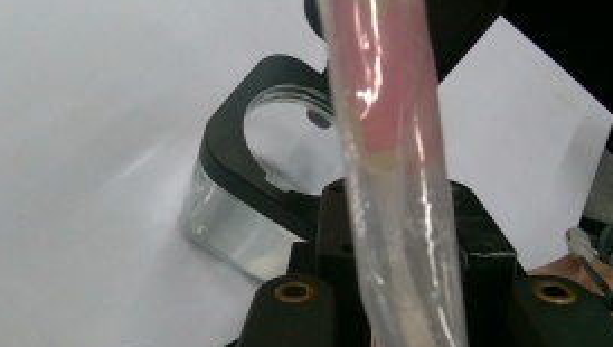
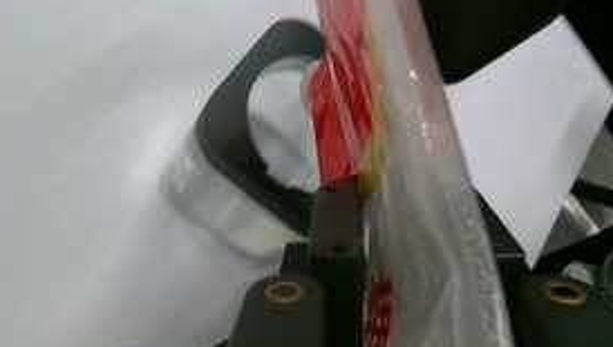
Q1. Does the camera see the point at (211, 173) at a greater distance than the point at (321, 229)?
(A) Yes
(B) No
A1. (A) Yes

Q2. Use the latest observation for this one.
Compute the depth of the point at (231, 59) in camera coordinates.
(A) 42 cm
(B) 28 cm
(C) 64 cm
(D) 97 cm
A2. (B) 28 cm

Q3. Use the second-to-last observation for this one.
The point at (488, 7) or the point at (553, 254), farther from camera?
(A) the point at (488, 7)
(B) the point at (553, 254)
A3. (B) the point at (553, 254)

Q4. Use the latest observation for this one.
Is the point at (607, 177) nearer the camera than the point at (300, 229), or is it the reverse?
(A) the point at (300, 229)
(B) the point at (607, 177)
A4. (A) the point at (300, 229)

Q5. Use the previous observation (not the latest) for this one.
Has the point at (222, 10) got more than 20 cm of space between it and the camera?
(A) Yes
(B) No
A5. (A) Yes

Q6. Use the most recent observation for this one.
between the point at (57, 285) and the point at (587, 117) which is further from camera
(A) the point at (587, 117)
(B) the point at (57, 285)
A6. (A) the point at (587, 117)

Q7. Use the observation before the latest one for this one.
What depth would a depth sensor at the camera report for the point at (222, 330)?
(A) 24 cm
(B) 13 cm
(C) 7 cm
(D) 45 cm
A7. (A) 24 cm

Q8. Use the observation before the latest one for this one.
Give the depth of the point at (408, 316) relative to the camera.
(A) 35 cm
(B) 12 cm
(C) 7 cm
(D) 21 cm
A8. (C) 7 cm

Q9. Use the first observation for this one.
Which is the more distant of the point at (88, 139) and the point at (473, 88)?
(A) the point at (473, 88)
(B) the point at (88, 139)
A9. (A) the point at (473, 88)

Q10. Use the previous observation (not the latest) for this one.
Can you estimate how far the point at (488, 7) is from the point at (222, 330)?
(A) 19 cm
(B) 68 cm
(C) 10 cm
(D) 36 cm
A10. (A) 19 cm

